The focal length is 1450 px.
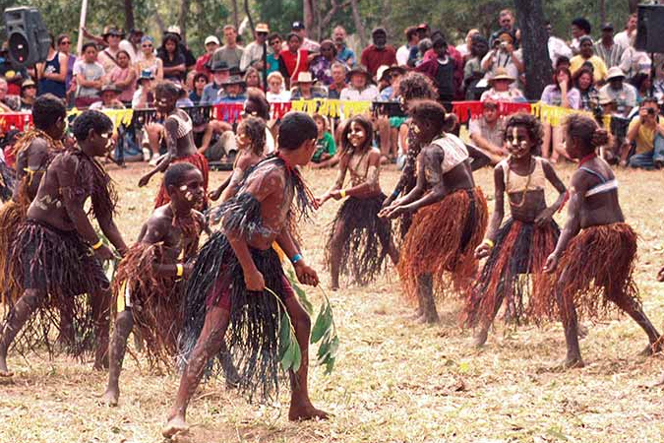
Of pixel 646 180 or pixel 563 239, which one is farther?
pixel 646 180

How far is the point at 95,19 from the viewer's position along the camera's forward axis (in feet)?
108

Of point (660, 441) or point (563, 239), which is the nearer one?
point (660, 441)

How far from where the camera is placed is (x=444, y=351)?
9486mm

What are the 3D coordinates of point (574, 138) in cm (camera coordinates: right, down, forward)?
(147, -50, 886)

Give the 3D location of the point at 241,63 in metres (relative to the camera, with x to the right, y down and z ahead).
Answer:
(-1.27, -2.22, 20.37)

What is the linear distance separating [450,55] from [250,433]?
12.4 m

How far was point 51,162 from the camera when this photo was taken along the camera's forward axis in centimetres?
831

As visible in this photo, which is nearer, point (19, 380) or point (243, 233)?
point (243, 233)

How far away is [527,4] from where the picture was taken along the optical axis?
20146 millimetres

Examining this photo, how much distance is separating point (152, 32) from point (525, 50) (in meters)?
34.7

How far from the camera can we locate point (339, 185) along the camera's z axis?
11437 mm

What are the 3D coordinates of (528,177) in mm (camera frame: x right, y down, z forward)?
(1264, -281, 9365)

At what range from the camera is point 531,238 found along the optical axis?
9308 millimetres

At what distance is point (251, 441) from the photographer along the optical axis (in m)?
7.24

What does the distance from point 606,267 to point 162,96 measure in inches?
150

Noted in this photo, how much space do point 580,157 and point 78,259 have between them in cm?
312

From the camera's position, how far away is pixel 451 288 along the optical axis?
34.6 feet

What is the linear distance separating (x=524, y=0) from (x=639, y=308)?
11.8m

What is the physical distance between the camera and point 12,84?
62.5 ft

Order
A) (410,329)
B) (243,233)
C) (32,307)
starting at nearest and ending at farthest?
1. (243,233)
2. (32,307)
3. (410,329)

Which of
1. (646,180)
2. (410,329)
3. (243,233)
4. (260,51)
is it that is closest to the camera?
(243,233)

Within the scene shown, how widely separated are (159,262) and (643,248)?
21.5ft
